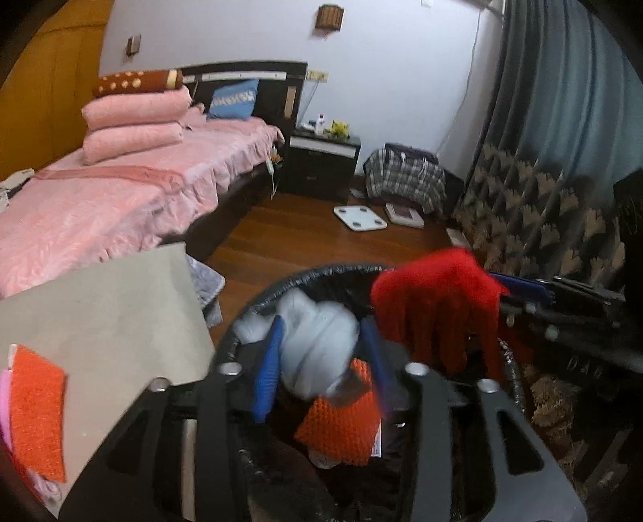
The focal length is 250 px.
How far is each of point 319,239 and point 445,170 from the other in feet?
3.982

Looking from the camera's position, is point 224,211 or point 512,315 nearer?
point 512,315

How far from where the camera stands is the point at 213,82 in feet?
5.030

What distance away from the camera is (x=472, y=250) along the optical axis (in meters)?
1.507

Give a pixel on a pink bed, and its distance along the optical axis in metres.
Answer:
(121, 189), 0.573 metres

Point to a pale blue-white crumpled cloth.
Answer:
[318, 341]

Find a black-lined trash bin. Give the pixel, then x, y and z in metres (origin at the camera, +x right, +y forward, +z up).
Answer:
(322, 277), at (-0.002, 0.313, -0.017)

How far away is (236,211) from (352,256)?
65.7cm

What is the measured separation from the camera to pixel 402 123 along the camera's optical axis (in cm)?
164.8

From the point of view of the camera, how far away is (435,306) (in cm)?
13.0

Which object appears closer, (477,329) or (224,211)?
(477,329)

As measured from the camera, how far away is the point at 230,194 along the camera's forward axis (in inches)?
42.81

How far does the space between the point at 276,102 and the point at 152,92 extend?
1.051m

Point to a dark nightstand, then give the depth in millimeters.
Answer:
[322,165], 1596 millimeters

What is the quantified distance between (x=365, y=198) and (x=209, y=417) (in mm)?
1954

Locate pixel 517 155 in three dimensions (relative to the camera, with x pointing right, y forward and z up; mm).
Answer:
(1130, 1009, 634)

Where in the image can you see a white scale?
(360,217)

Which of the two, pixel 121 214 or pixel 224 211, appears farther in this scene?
pixel 224 211

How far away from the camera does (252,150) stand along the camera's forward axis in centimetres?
128.0

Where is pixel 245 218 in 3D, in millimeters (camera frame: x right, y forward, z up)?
(-462, 1389, 266)

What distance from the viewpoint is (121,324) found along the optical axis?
206 mm

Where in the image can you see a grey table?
[113,313]

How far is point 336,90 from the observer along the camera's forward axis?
62.14 inches
